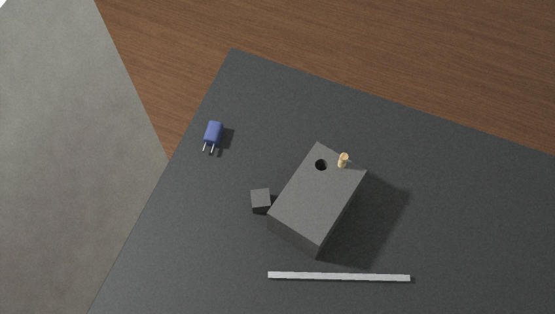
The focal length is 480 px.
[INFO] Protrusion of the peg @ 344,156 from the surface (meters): 0.026
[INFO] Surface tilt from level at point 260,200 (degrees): 0
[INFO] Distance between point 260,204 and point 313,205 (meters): 0.087
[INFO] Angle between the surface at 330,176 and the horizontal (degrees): 0
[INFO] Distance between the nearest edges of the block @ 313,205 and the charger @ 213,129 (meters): 0.133
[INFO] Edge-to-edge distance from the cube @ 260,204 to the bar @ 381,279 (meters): 0.087
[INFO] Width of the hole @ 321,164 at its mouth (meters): 0.017
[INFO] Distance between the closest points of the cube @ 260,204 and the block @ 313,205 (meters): 0.010
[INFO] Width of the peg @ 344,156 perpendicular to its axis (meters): 0.011
